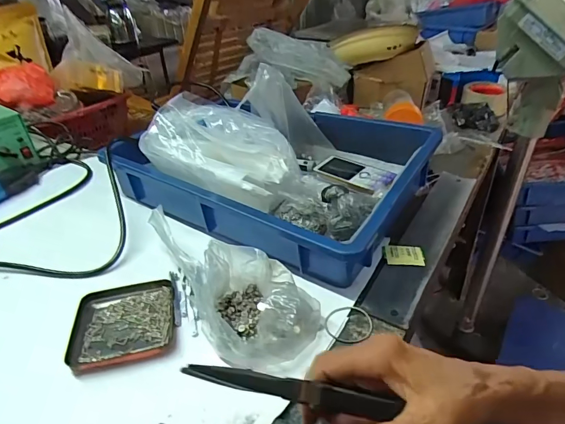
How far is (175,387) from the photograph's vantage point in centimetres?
35.1

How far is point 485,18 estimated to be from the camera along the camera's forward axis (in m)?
1.422

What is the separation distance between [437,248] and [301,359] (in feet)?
0.762

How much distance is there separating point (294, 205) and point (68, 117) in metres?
0.815

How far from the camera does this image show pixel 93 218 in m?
0.689

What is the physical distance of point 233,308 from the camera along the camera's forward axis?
42.1 centimetres

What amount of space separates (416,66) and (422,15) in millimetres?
793

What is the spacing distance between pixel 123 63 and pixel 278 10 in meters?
0.779

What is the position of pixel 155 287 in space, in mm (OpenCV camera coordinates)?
(-143, 85, 455)

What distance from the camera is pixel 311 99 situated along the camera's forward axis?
2.607ft

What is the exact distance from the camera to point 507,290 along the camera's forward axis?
4.666 ft

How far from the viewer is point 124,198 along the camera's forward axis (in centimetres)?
63.5

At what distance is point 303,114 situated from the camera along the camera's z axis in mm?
636

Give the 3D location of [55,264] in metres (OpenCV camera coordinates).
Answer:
(-0.344, 0.080, 0.613)

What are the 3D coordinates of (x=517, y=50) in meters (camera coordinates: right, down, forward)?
(0.371, -0.254, 0.623)

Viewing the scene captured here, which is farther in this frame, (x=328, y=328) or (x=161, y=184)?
(x=161, y=184)

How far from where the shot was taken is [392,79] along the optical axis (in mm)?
894

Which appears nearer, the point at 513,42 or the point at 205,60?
the point at 513,42

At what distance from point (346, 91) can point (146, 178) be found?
0.578 meters

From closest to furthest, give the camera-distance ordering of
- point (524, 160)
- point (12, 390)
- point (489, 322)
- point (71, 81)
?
1. point (12, 390)
2. point (524, 160)
3. point (71, 81)
4. point (489, 322)

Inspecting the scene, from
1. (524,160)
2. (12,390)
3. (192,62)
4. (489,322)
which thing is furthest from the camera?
(192,62)

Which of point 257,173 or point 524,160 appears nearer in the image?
point 257,173

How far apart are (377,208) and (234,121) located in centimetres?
22.3
